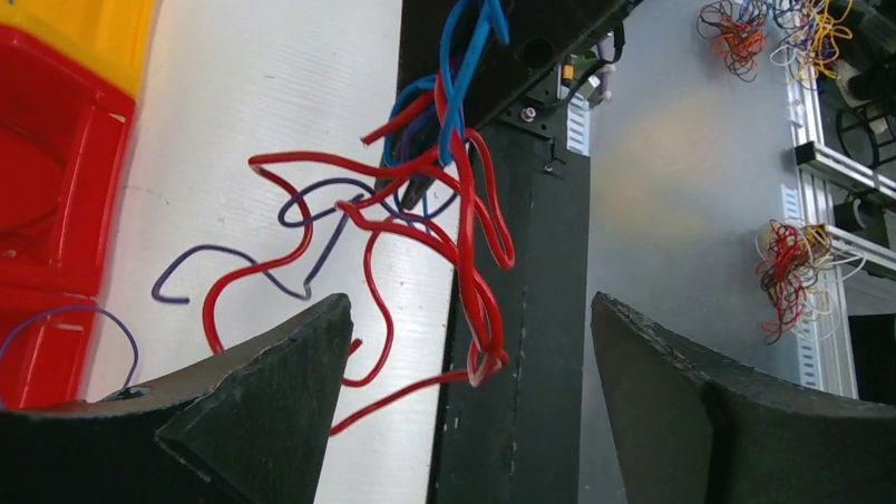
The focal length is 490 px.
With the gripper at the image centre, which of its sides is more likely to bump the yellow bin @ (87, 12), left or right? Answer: left
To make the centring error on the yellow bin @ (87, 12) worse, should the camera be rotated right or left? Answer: right
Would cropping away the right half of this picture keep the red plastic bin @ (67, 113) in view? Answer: yes
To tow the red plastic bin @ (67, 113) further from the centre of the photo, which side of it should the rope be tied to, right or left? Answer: left
